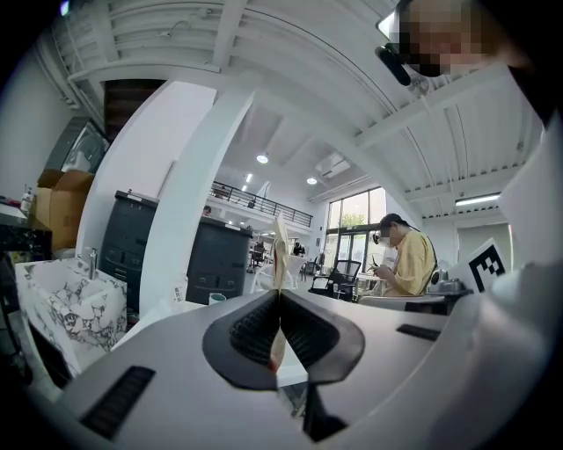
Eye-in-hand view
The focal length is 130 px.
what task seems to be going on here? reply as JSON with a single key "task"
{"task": "holding a thin, pale item between the gripper fingers"}

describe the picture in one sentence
A fisheye view from a gripper with dark ribbed fingers pinching a thin pale item, in a bright white workspace with a marble-patterned sink on the left, large dark bins, and a person in a yellow top and dark cap on the right.

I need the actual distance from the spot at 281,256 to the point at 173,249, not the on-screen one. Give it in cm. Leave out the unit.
72.2

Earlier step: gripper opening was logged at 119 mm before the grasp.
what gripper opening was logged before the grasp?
The logged gripper opening was 119 mm.

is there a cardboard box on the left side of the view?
Yes, there is.

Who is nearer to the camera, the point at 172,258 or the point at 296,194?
point at 172,258

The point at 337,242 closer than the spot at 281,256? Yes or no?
no

